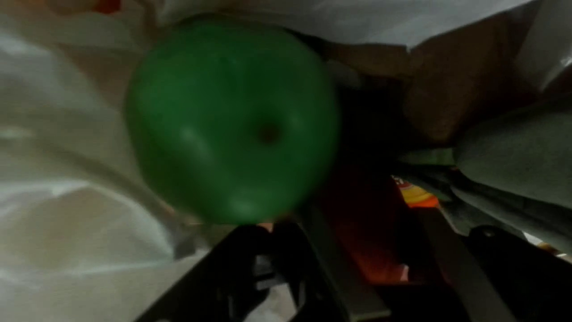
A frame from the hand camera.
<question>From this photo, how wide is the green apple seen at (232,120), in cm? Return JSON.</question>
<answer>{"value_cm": 7}</answer>
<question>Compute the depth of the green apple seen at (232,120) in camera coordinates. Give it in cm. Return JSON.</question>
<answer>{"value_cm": 10}</answer>
